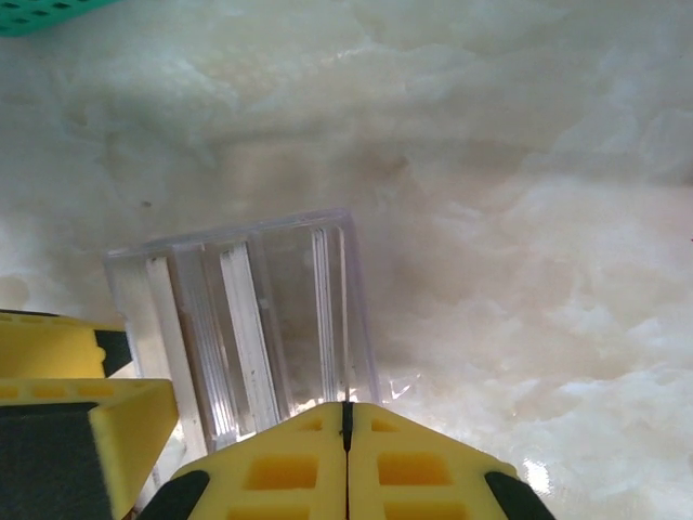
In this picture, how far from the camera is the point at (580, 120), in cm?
approx. 15.8 centimetres
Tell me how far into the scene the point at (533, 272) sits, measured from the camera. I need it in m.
approx. 0.169 metres
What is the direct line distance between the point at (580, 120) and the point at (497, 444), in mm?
approx. 135 millimetres
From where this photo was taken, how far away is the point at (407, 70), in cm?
approx. 16.8 centimetres
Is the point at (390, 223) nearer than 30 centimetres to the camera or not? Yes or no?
yes
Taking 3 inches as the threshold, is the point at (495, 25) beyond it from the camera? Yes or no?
yes
